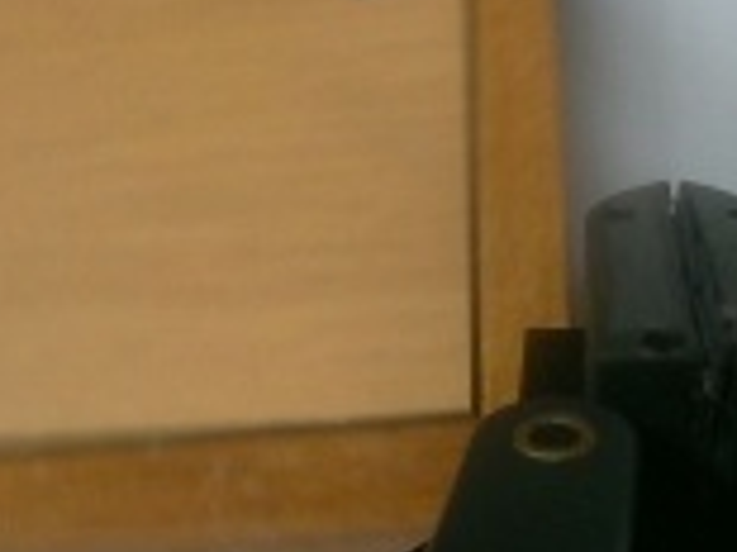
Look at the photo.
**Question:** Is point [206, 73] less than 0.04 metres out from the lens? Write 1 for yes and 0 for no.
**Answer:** 0

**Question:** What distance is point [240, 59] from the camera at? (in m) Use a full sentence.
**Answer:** By my estimate, point [240, 59] is 0.101 metres from the camera.

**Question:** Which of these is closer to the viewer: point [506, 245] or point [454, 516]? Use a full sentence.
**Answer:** Of the two, point [506, 245] and point [454, 516], the one nearest the camera is point [454, 516].

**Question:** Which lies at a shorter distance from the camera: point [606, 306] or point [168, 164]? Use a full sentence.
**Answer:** Checking point [606, 306] against point [168, 164], the one with less depth is point [606, 306].

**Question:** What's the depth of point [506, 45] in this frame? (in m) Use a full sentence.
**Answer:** Point [506, 45] sits 0.095 metres from the camera.

